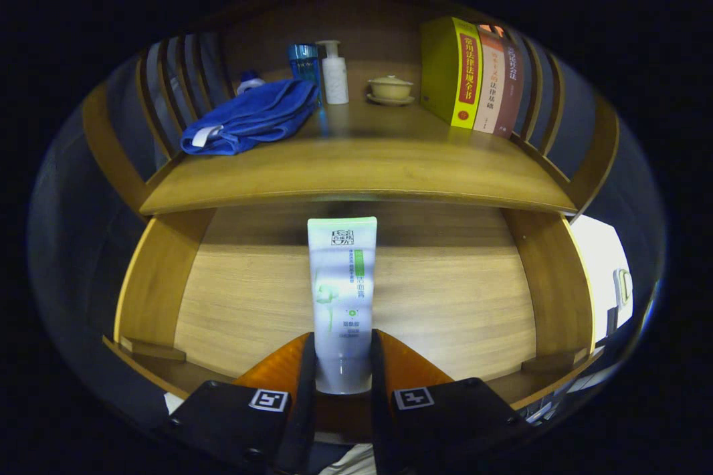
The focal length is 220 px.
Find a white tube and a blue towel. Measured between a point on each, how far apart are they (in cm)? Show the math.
White tube: pixel (341, 295), depth ≈ 12.1 cm
Blue towel: pixel (251, 118), depth ≈ 19.8 cm
Difference across the image ≈ 23.5 cm
Depth difference = 19.8 − 12.1 = 7.7 cm
Distance = √(difference across the image² + depth difference²) = √(23.5² + 7.7²) = 24.7 cm
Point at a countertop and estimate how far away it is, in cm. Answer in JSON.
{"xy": [365, 167], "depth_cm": 18.5}
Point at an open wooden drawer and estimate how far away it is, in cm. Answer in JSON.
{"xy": [445, 295], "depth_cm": 24.7}
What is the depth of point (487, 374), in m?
0.183
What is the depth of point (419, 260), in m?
0.273
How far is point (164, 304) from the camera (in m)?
0.223
